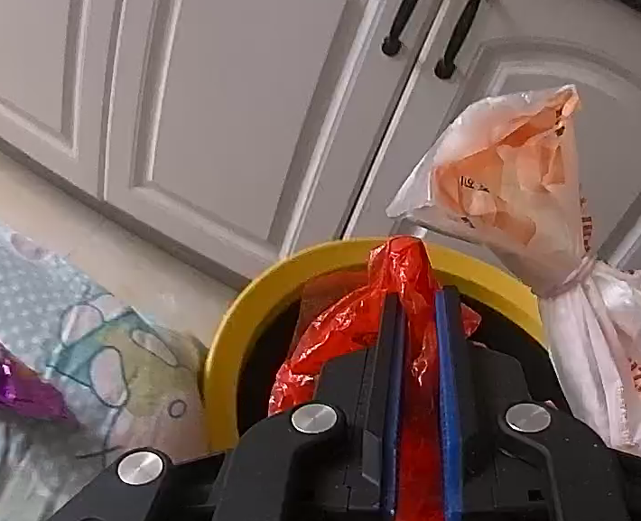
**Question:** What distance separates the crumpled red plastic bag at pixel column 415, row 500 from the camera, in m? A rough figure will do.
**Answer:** The range from the camera to the crumpled red plastic bag at pixel column 415, row 500 is 0.11 metres.

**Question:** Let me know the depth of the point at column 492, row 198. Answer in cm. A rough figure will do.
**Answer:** The point at column 492, row 198 sits 19 centimetres from the camera.

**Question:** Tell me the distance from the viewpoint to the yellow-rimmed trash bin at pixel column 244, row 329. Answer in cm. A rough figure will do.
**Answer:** From the viewpoint of this photo, the yellow-rimmed trash bin at pixel column 244, row 329 is 31 centimetres away.

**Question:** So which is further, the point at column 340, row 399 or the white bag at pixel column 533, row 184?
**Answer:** Seen from the camera, of the point at column 340, row 399 and the white bag at pixel column 533, row 184 the further one is the white bag at pixel column 533, row 184.

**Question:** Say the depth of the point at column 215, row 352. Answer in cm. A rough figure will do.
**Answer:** The camera is separated from the point at column 215, row 352 by 29 centimetres.

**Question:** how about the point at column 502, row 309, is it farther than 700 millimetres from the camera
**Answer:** nope

